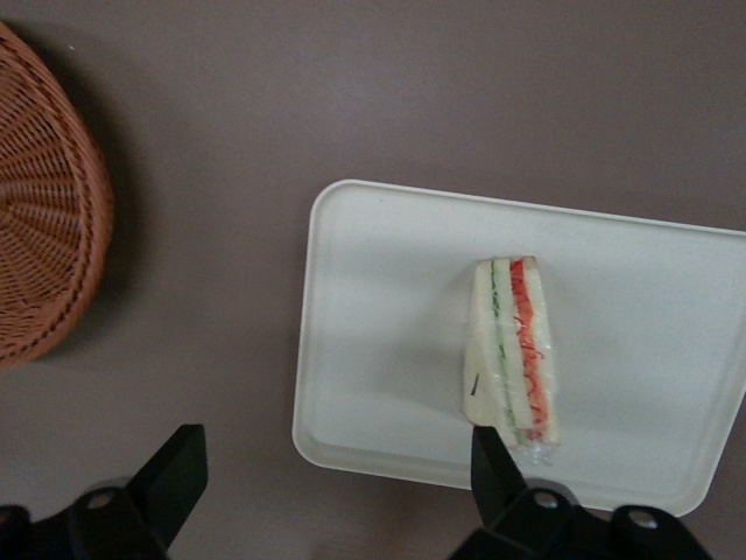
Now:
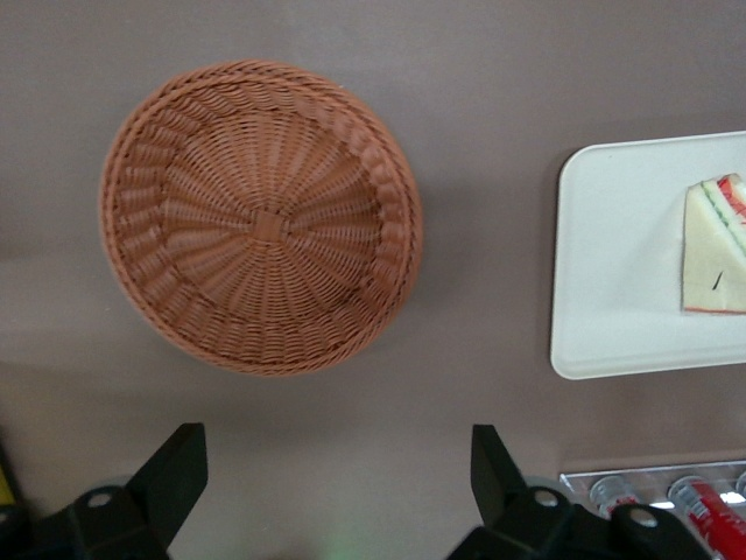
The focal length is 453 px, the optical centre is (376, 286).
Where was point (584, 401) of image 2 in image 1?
[340, 497]
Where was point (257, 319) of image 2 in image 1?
out of view
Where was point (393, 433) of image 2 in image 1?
[111, 473]
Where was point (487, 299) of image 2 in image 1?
[226, 339]
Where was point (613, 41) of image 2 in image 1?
[391, 59]
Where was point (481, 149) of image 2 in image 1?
[227, 157]
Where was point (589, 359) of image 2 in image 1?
[346, 446]
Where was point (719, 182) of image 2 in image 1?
[513, 263]
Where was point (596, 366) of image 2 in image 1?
[354, 457]
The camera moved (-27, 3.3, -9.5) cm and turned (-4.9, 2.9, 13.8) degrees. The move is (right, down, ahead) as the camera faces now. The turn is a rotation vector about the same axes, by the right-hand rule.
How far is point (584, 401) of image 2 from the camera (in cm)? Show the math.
Match in image 1: (340, 497)
Lens distortion: small
Corrected for the turn = (340, 497) rotated by (4.9, -2.9, -13.8) degrees = (364, 457)
Shift in x = 364 − 584 = -220 px
Pixels from centre = 364 − 376 = -12 px
Depth = (focal length × move right − pixels from centre × move ahead) / shift = (453 × (-27) − (-12) × (-9.5)) / (-220) = (-12231 − 114) / (-220) = -12345 / (-220) = 56.1 cm
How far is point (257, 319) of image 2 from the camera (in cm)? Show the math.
Match in image 1: out of view, so can't triangulate
Depth ≈ 48.4 cm
